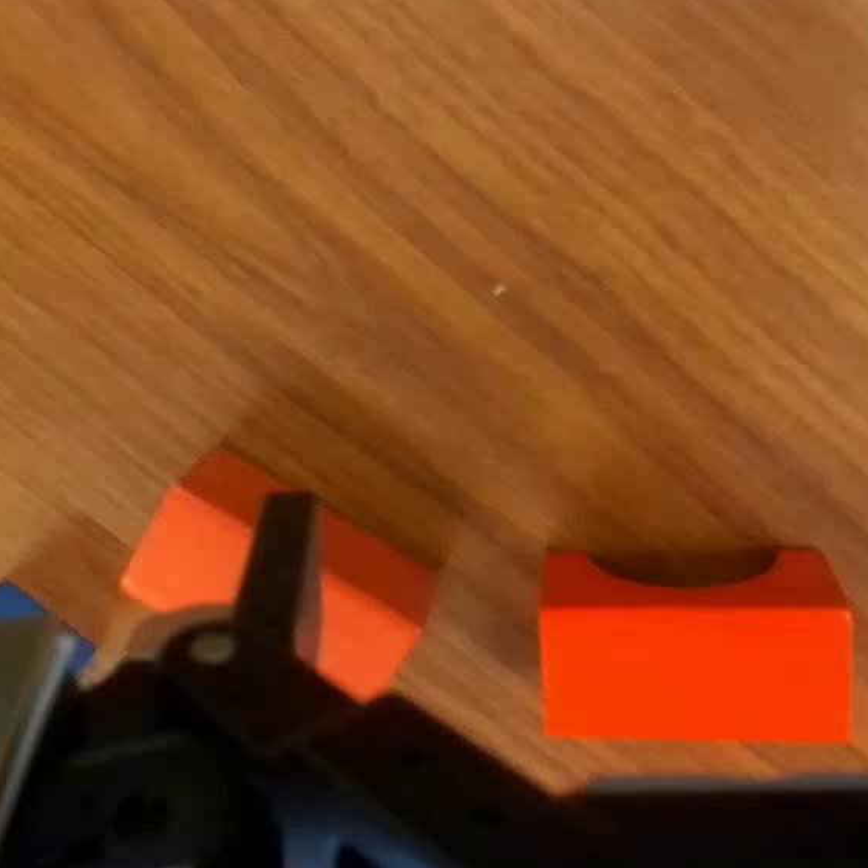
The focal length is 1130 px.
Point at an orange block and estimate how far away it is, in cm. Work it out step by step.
Location: (675, 661)
Opposite edges: (541, 646), (850, 646)
Span in the image = 850 - 541 = 309 px
Actual span ≈ 6.1 cm
Distance = focal length · actual span / span in the image = 1130 · 6.1 / 309 = 22.3 cm
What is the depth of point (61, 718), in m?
0.108
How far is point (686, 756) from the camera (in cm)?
26.4
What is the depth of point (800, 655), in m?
0.225
